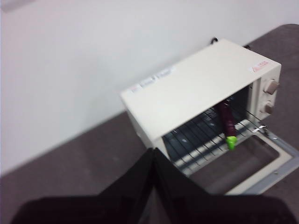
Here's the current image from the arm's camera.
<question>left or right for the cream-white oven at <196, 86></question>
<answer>Right</answer>
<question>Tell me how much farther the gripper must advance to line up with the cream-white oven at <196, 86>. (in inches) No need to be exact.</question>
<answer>16 in</answer>
